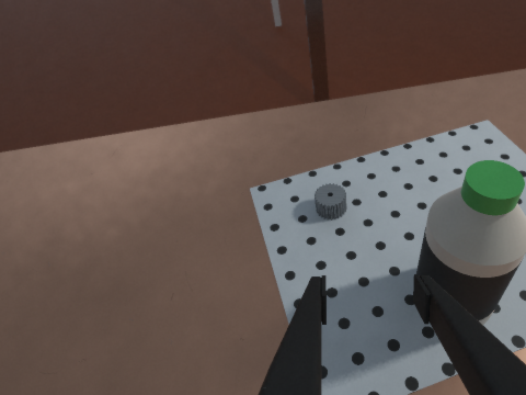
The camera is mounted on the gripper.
In which lateral direction, left or right, does the bottle @ [477, 237] sit relative to the gripper? Right.
How far laterally do the gripper fingers have to travel to be aligned with the gear @ [330, 201], in millimeters? 12 mm to the left.
The point at [289, 130] left of the gripper? Yes.
